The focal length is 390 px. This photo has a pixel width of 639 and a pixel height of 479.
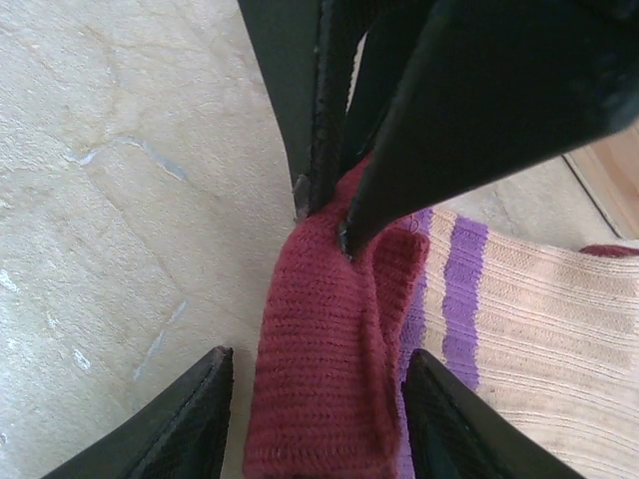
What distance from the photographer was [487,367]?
123mm

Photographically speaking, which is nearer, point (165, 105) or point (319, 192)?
point (319, 192)

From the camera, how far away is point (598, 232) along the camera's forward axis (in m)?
0.18

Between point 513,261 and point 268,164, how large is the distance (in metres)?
0.09

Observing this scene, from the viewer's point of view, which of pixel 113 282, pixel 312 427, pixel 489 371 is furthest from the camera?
pixel 489 371

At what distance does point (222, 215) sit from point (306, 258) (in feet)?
0.12

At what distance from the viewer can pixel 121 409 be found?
91 millimetres

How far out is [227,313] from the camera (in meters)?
0.11

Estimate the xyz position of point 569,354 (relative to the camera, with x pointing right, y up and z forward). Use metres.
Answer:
(0.088, -0.041, 0.137)

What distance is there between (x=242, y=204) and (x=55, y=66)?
60 mm

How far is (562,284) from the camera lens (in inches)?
5.42

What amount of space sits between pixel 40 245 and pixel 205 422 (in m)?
0.06

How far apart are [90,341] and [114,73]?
0.237 feet

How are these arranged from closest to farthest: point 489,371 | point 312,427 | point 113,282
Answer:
point 312,427
point 113,282
point 489,371

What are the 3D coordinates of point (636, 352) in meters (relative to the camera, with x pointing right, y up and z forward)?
(0.118, -0.043, 0.144)

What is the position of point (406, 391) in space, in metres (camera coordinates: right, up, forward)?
(0.021, -0.036, 0.090)

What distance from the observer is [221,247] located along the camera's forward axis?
10.9 centimetres

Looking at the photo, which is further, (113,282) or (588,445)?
(588,445)

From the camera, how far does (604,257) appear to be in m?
0.14

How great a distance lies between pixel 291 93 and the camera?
6.1 centimetres

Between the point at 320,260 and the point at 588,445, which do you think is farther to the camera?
the point at 588,445

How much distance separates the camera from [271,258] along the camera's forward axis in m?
0.11

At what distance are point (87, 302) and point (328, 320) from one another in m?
0.06
